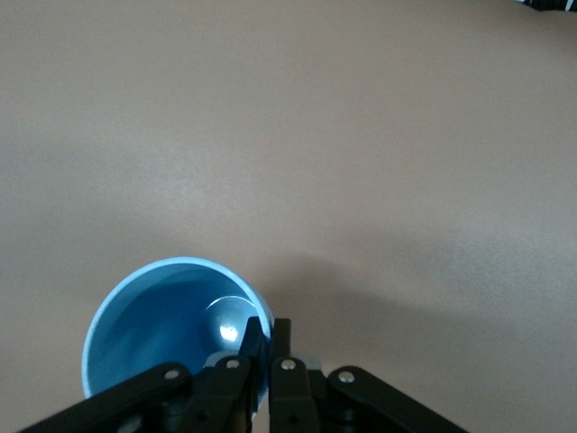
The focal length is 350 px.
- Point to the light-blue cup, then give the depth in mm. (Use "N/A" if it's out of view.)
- column 154, row 325, 195 mm
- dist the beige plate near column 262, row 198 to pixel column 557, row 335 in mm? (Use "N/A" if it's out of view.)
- N/A
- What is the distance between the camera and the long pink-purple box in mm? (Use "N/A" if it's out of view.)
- N/A
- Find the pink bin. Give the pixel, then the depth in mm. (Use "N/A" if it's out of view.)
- N/A
